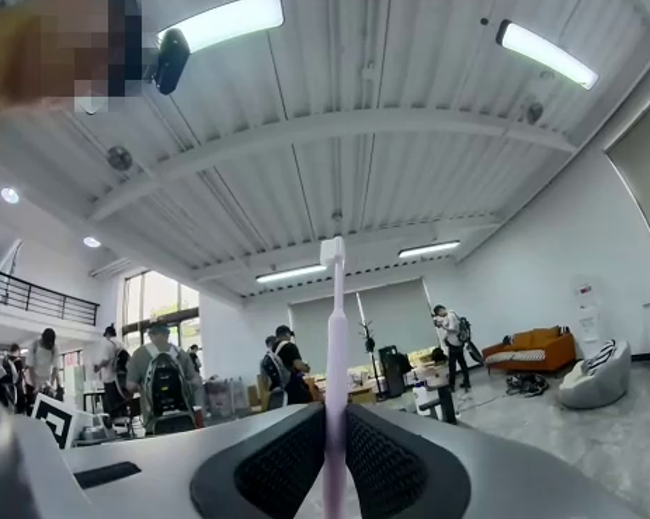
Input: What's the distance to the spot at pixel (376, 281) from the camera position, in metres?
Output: The camera is 5.06 metres from the spot at pixel (376, 281).
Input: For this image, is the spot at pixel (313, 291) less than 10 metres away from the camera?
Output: yep
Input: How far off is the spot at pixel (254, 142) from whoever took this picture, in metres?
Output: I'd say 1.52 metres.
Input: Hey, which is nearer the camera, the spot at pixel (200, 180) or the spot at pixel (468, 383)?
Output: Should be the spot at pixel (200, 180).
